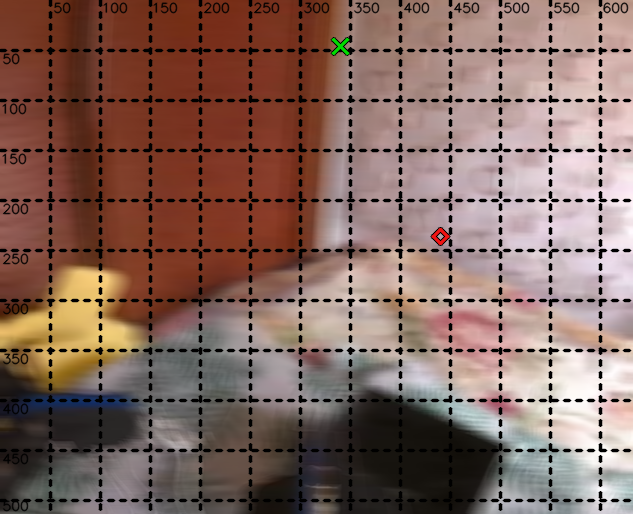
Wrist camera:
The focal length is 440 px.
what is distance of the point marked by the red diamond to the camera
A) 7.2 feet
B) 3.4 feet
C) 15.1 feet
A
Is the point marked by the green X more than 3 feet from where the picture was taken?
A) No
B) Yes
B
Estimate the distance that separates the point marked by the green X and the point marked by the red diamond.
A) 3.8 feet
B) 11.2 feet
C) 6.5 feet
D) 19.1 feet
A
